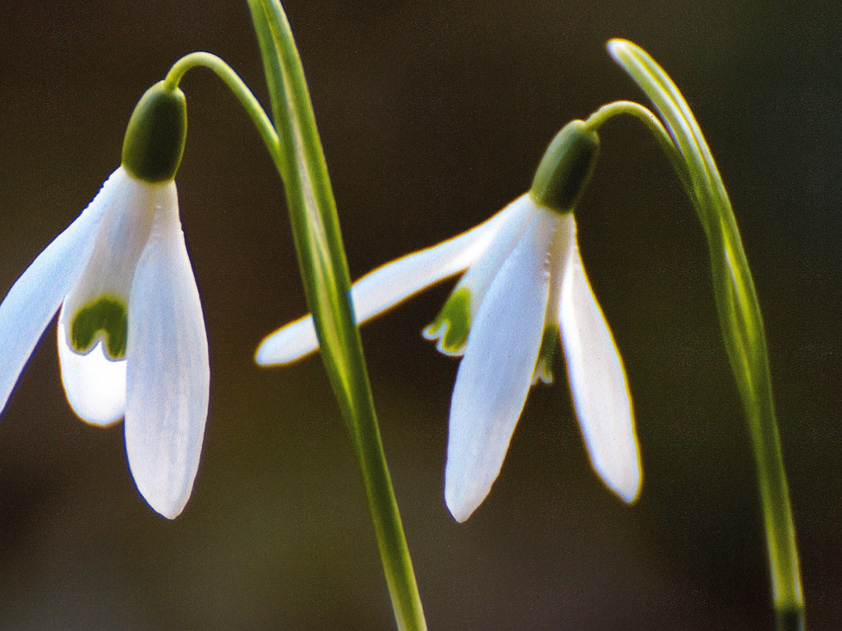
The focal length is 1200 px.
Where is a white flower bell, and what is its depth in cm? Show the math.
Pixel: (112, 318)
Endpoints: (143, 494), (154, 87)
Size in pixels = √((154 - 143)² + (494 - 87)²) = 407 px
Physical size ≈ 2.7 cm
Distance from the camera = focal length × physical size / size in pixels = 1200 × 2.7 / 407 = 8.0 cm
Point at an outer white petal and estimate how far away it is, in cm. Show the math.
Pixel: (165, 367)
Endpoints: (167, 517), (170, 190)
Size in pixels = √((170 - 167)² + (517 - 190)²) = 327 px
Physical size ≈ 2.2 cm
Distance from the camera = focal length × physical size / size in pixels = 1200 × 2.2 / 327 = 8.1 cm
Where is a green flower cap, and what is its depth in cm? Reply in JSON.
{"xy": [156, 136], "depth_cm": 7.8}
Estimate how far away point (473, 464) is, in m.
0.077
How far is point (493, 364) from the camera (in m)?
0.078
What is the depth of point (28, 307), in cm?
7.9
